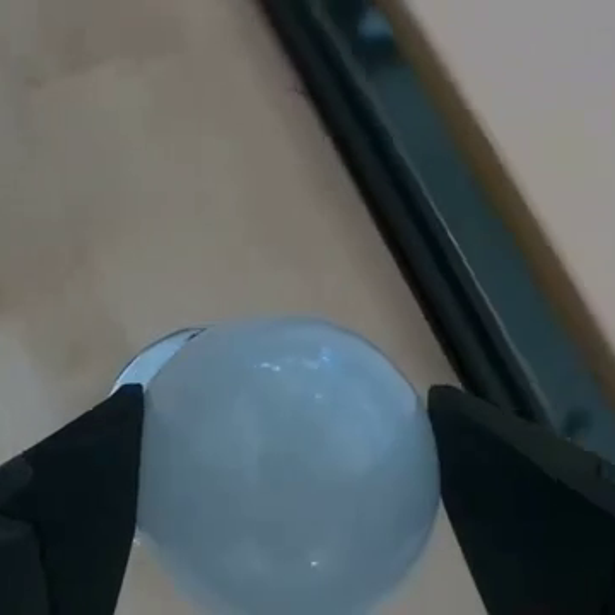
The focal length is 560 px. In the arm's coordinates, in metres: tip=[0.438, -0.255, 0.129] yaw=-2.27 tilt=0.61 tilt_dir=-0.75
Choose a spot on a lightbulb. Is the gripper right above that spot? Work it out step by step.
Lightbulb: at (291, 448)
Going straight down, the gripper lands at: (286, 402)
Offset right in the picture ≈ -0.001 m
Offset up in the picture ≈ -0.008 m
Picture right, in the arm's axes = (cos(yaw), sin(yaw)) = (cos(-2.27), sin(-2.27)) = (-0.644, -0.765)
Picture up, in the arm's axes = (-sin(yaw), cos(yaw)) = (0.765, -0.644)
Move = offset right × picture right + offset up × picture up = -0.001 × (-0.644, -0.765) + (-0.008) × (0.765, -0.644) = (-0.005, 0.006) m
New position = tip + move = (0.438, -0.255) + (-0.005, 0.006) = (0.433, -0.249) m
Distance to move = √((-0.005)² + 0.006²) = 0.008 m
Lined up (within 0.02 m)? 0.008 < 0.02, so yes
